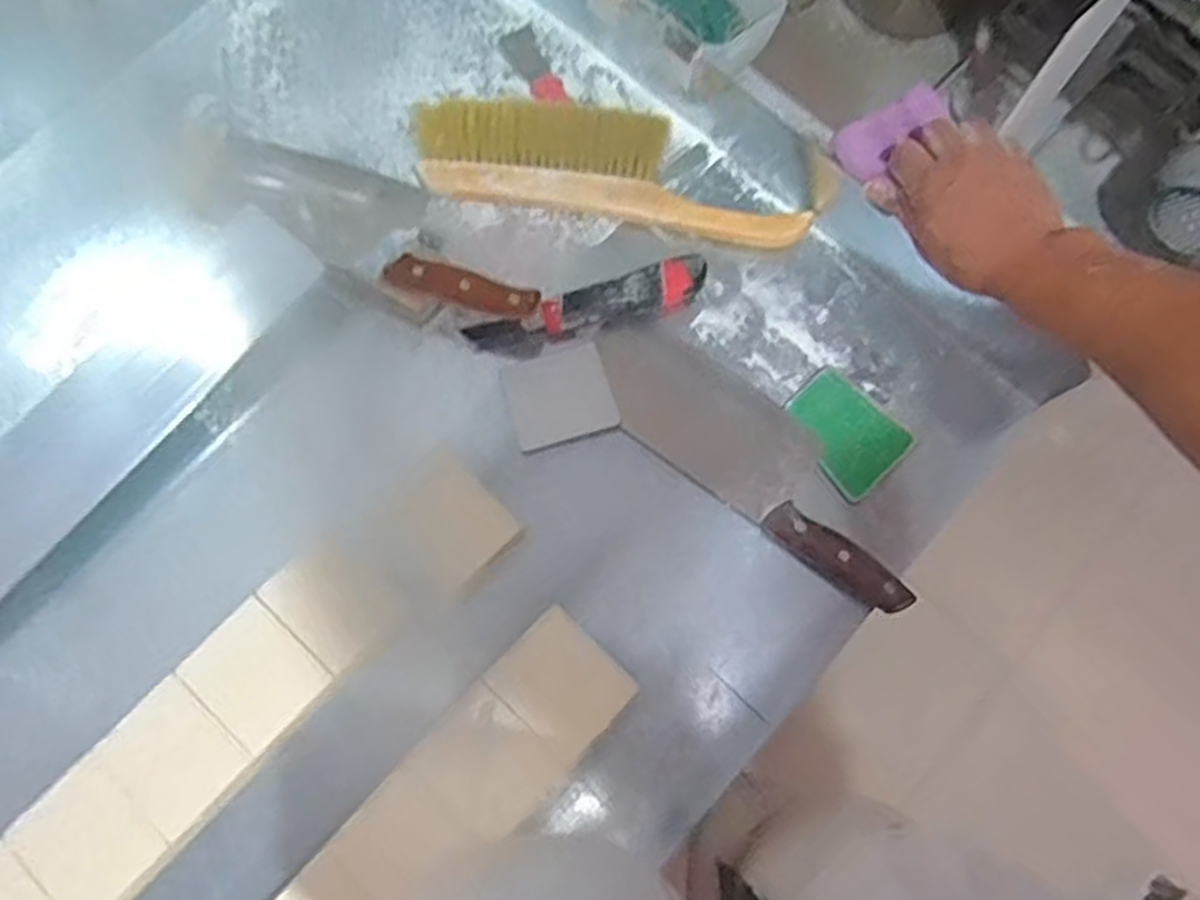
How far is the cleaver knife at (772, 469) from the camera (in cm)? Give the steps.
Edge pixels: (599, 359), (913, 593)
Physical size across the line of sight: about 31.3 cm
Size in the image = sqrt((913 - 599)^2 + (593 - 359)^2) = 392 px
Focal length: about 860 px
Depth = focal length * physical size / size in the image = 860 * 31.3 / 392 = 68.7 cm
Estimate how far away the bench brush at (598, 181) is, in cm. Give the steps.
Edge pixels: (412, 122), (833, 194)
Physical size across the line of sight: about 37.1 cm
Size in the image = sqrt((833 - 412)^2 + (194 - 122)^2) = 427 px
Depth = focal length * physical size / size in the image = 860 * 37.1 / 427 = 74.7 cm
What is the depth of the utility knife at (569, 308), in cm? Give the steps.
Edge pixels: (475, 350), (707, 272)
Physical size across the line of sight: about 20.3 cm
Size in the image = sqrt((707 - 475)^2 + (350 - 272)^2) = 245 px
Depth = focal length * physical size / size in the image = 860 * 20.3 / 245 = 71.3 cm
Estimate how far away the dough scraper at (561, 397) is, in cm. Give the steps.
Edge pixels: (509, 413), (609, 381)
Physical size across the line of sight: about 8.5 cm
Size in the image = sqrt((609 - 509)^2 + (413 - 381)^2) = 105 px
Depth = focal length * physical size / size in the image = 860 * 8.5 / 105 = 69.6 cm
